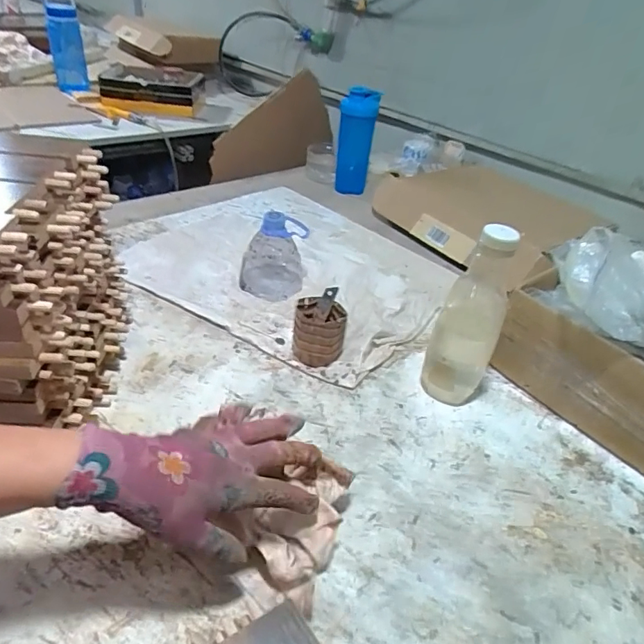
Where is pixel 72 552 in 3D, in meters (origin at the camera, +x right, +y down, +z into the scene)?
(-0.215, 0.199, 0.423)

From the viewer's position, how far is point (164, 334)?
27.30 inches

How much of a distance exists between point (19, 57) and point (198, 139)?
4.248 ft

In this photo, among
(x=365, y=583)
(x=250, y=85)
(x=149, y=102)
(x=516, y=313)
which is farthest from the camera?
(x=250, y=85)

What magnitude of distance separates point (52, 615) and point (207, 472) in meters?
0.17

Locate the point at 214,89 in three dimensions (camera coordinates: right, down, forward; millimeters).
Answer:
(-511, -1110, 2341)

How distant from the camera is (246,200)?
1.10 metres

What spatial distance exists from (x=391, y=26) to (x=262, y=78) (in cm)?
87.6

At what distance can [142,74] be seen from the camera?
5.925 feet

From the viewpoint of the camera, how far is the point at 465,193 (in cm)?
106.6

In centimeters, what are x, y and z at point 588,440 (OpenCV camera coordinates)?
(32.6, 14.4, 59.9)

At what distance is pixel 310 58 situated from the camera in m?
1.83

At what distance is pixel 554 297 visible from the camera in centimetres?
61.2

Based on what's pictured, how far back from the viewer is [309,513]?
421 millimetres

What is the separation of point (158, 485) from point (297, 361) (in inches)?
13.74

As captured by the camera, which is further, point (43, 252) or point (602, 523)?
point (602, 523)

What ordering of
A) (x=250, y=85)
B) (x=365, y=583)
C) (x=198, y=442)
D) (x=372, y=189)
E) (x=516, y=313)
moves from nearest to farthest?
(x=198, y=442) → (x=365, y=583) → (x=516, y=313) → (x=372, y=189) → (x=250, y=85)

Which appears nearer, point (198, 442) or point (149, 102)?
point (198, 442)

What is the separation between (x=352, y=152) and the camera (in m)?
1.12

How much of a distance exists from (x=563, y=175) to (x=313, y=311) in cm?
86.2

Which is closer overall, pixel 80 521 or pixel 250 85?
pixel 80 521

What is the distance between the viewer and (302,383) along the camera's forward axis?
2.076ft

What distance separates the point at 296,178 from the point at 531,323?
853 millimetres
